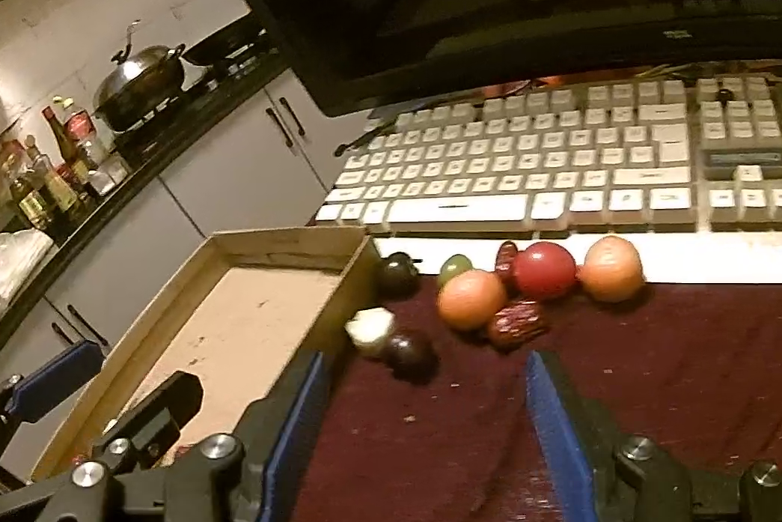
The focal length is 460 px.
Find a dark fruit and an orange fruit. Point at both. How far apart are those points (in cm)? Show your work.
Dark fruit: pixel (410, 355), depth ≈ 23.0 cm
Orange fruit: pixel (472, 299), depth ≈ 22.9 cm
Difference across the image ≈ 4.3 cm
Depth difference = 23.0 - 22.9 = 0.1 cm
Total distance = sqrt(difference across the image^2 + depth difference^2) = sqrt(4.3^2 + 0.1^2) = 4.3 cm
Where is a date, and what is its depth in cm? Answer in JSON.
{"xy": [518, 323], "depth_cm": 22.1}
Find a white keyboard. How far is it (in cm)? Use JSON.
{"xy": [618, 170], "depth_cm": 25.4}
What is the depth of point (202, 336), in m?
0.338
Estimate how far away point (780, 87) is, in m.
0.229
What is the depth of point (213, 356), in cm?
31.2
